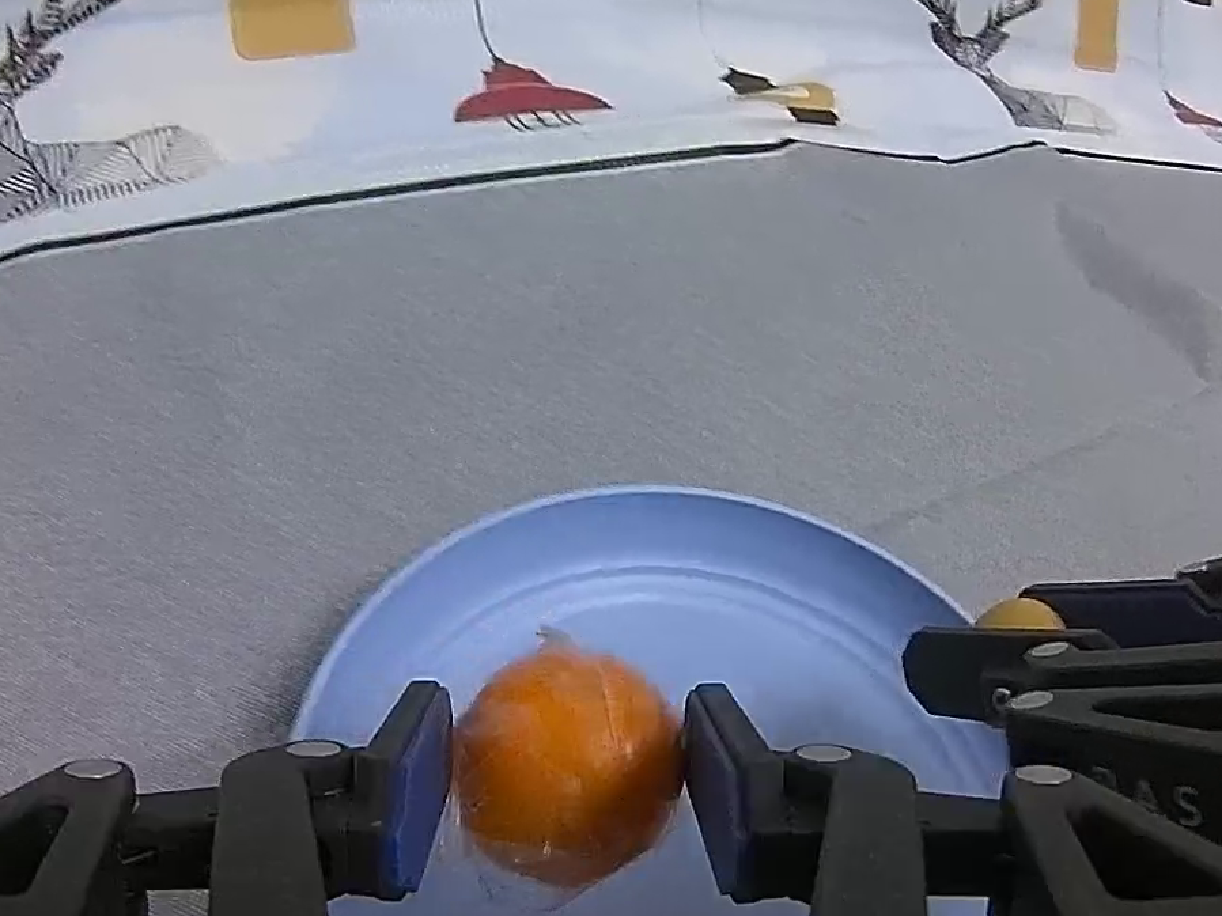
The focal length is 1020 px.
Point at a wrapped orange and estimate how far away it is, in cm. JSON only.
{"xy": [568, 784], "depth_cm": 13.6}
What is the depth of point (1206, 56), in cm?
75.5
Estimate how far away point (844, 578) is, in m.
0.282
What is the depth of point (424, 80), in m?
0.459
